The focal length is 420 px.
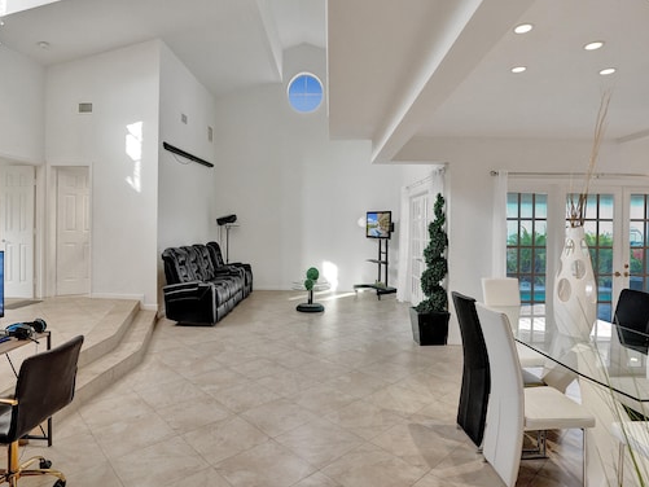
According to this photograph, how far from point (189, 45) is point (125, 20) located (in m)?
1.16

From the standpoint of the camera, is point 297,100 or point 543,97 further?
point 297,100

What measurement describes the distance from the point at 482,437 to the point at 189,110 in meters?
6.43

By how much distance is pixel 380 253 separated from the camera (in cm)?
820

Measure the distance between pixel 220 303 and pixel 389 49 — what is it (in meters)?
4.37

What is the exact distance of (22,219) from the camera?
226 inches

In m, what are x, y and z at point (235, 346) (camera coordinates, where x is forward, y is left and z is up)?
(4.72, 1.01, -1.15)

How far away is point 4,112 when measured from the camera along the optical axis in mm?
5007

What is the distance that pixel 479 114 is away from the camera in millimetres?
3965

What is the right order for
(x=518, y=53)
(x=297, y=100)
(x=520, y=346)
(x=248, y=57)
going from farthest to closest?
(x=297, y=100) > (x=248, y=57) > (x=520, y=346) > (x=518, y=53)

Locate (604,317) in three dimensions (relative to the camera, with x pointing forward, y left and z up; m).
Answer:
(5.52, -3.66, -0.97)

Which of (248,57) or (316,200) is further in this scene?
(316,200)

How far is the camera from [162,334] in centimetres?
514

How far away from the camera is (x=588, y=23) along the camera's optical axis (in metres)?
2.19

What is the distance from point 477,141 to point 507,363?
342 cm

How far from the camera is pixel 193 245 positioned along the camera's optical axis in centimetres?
687

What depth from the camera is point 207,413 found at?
10.1ft

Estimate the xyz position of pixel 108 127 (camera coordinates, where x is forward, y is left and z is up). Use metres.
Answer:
(5.69, 3.01, 1.62)

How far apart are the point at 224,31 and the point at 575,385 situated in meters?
6.02

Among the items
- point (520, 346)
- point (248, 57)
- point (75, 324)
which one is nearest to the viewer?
point (520, 346)

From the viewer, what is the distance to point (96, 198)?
226 inches

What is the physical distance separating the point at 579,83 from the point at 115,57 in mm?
5629

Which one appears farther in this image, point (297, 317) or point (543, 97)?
point (297, 317)
